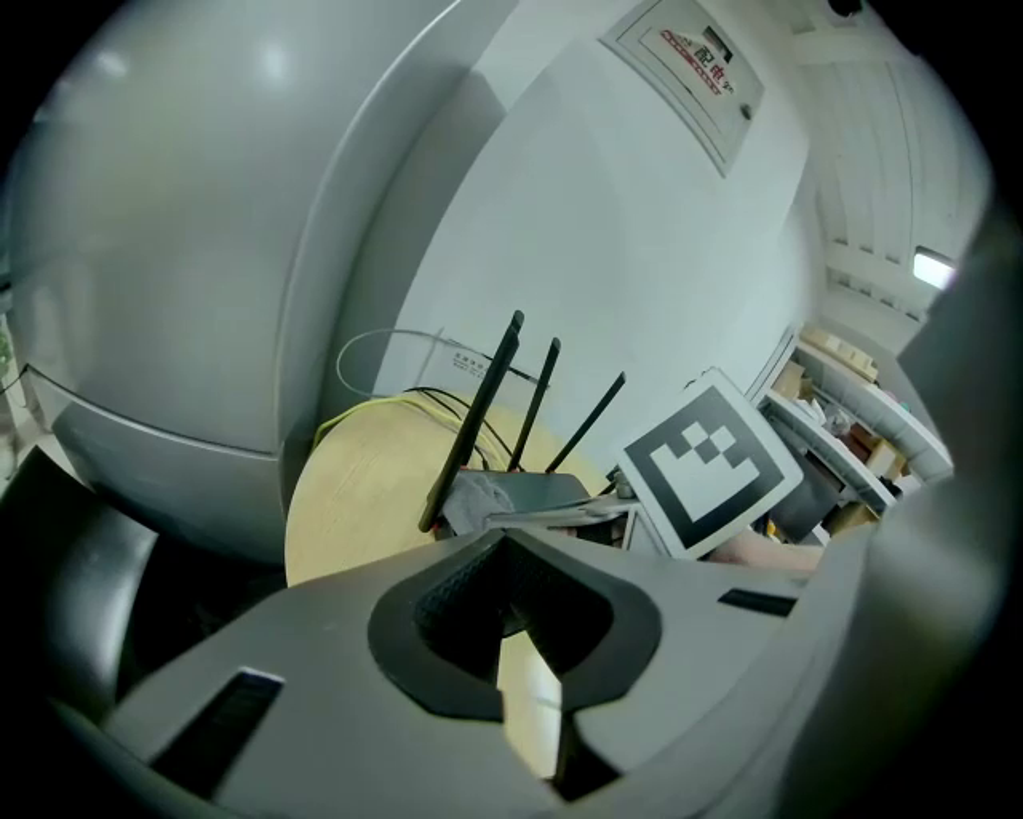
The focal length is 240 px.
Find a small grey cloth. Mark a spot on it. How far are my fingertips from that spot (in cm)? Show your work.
Where the fingertips would meet: at (524, 517), depth: about 11.0 cm
Small grey cloth: at (473, 499), depth: about 19.8 cm
Ahead = object depth - fingertip depth = 19.8 - 11.0 = 8.8 cm
Right of the fingertips: about -3.7 cm
Down from the fingertips: about 2.6 cm
Distance = sqrt(ahead^2 + right^2 + down^2) = sqrt(8.8^2 + (-3.7)^2 + 2.6^2) = 9.9 cm
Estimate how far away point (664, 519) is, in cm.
8.3
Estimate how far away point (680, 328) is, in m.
0.632
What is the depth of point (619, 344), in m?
0.618
